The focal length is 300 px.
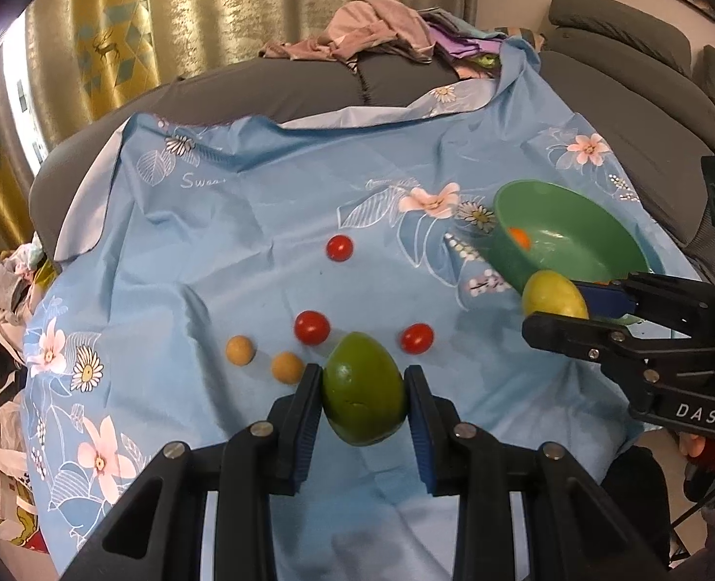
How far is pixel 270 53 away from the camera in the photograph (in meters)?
0.484

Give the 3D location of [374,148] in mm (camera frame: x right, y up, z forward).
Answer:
(29, 266, 516)

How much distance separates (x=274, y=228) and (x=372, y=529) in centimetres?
31.8

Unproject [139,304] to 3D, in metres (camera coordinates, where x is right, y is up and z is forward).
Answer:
(-0.249, -0.014, 0.274)

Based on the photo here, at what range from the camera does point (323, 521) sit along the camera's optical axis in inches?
6.08

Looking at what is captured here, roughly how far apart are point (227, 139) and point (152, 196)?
0.160 m

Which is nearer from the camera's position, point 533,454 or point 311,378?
point 533,454

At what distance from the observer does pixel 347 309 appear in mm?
292

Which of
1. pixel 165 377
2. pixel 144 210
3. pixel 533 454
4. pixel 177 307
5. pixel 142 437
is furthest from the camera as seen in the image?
pixel 144 210

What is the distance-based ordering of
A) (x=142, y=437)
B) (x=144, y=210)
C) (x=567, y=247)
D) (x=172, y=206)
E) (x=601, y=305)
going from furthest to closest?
(x=172, y=206)
(x=144, y=210)
(x=567, y=247)
(x=142, y=437)
(x=601, y=305)

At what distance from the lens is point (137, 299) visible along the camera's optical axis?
275mm

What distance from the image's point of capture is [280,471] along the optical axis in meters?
0.064

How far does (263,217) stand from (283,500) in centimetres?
32.4

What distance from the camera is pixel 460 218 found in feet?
1.242

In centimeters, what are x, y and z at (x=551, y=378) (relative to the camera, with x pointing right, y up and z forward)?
(16.1, -7.3, 20.2)

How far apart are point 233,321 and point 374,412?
22.9 cm

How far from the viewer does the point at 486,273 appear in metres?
0.272

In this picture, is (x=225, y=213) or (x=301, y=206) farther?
(x=301, y=206)

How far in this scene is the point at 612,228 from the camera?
0.896 ft

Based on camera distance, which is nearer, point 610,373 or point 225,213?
point 610,373

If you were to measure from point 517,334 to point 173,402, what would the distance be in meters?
0.313

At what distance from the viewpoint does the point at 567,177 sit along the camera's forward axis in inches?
20.18

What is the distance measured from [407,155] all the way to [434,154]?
53 millimetres
